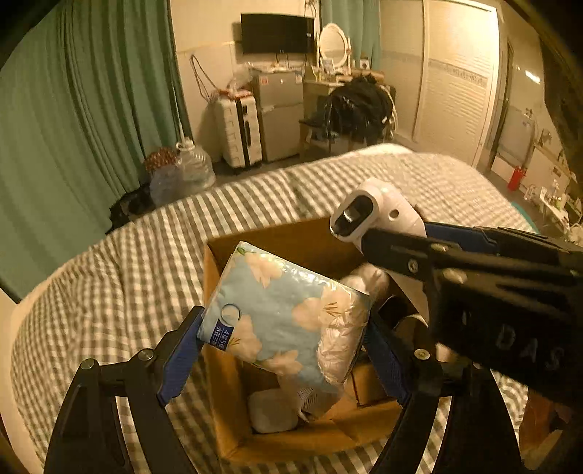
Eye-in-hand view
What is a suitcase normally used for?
Carrying belongings when travelling

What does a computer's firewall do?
Filters network traffic

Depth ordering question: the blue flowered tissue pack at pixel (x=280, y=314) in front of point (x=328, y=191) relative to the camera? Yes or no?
yes

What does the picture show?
A black gripper holding a flowered pack over a cardboard box on a bed in a bedroom.

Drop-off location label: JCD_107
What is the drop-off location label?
JCD_107

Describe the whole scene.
A black gripper holds a light blue flowered pack above an open cardboard box of assorted items. The box sits on a bed with a grey and white patterned cover. Behind it are green curtains, a suitcase and a desk area with a chair.

